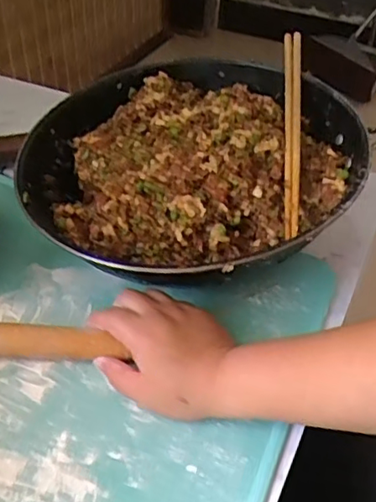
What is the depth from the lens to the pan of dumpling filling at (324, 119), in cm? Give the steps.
Edge pixels: (17, 197), (367, 139)
Real size across the line of sight ≈ 34.6 cm
Size in pixels = √((367 - 17)² + (197 - 139)²) = 355 px
Focal length ≈ 600 px
Depth = focal length · real size / size in pixels = 600 · 34.6 / 355 = 58.5 cm
